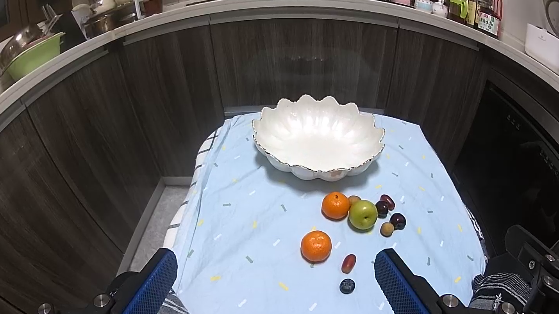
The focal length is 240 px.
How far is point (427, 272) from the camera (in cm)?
30.2
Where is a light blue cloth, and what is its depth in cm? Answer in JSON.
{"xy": [259, 301], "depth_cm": 29.7}
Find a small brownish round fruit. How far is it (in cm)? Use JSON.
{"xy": [388, 229], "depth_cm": 35.7}
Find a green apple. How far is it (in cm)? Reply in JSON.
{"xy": [361, 215], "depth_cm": 35.8}
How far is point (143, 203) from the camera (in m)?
0.936
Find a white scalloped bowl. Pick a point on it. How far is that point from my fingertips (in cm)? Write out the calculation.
Where the fingertips would meet: pixel (275, 244), depth ≈ 13.1 cm
White scalloped bowl: pixel (309, 137), depth ≈ 56.8 cm
Ahead = object depth - fingertip depth = 56.8 - 13.1 = 43.7 cm
Right of the fingertips ≈ 8.2 cm
Down from the fingertips ≈ -14.1 cm
Straight-line distance = sqrt(ahead^2 + right^2 + down^2) = sqrt(43.7^2 + 8.2^2 + (-14.1)^2) = 46.6 cm
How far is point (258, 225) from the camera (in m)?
0.390
